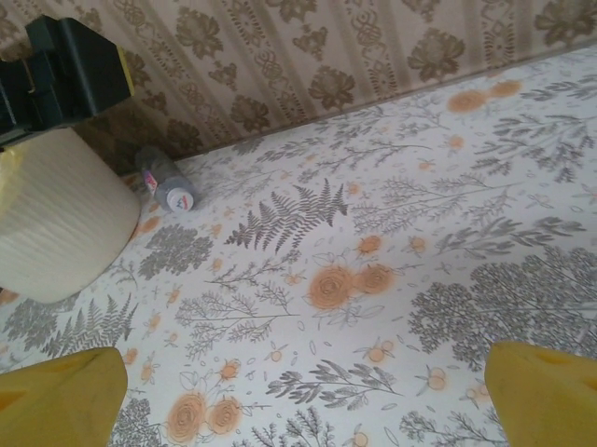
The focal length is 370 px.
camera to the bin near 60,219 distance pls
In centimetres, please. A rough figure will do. 46
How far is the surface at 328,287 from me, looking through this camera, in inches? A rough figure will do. 13
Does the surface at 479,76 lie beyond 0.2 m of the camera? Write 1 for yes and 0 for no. 1
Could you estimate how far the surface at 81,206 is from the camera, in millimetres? 478
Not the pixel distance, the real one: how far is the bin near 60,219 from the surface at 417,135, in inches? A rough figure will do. 18
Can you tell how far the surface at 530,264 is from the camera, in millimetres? 274
